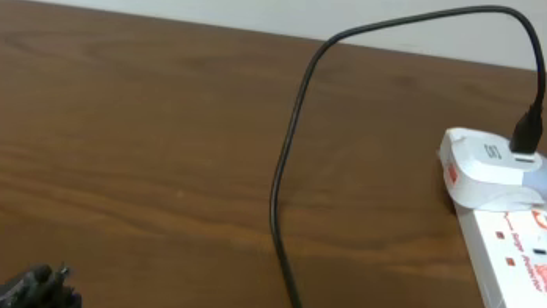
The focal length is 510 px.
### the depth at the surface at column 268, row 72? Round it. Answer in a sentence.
The camera is separated from the surface at column 268, row 72 by 20 inches.

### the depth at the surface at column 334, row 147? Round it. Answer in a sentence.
The camera is separated from the surface at column 334, row 147 by 17 inches.

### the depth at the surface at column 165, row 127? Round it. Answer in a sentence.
The camera is separated from the surface at column 165, row 127 by 17 inches.

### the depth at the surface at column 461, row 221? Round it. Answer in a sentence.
The camera is separated from the surface at column 461, row 221 by 14 inches.

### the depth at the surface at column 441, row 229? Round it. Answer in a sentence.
The camera is separated from the surface at column 441, row 229 by 14 inches.

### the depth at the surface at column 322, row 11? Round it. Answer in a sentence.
The camera is separated from the surface at column 322, row 11 by 23 inches.

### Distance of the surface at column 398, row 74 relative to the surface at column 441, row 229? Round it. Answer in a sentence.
The Euclidean distance from the surface at column 441, row 229 to the surface at column 398, row 74 measures 9 inches.

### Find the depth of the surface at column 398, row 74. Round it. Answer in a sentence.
From the look of it, the surface at column 398, row 74 is 21 inches from the camera.

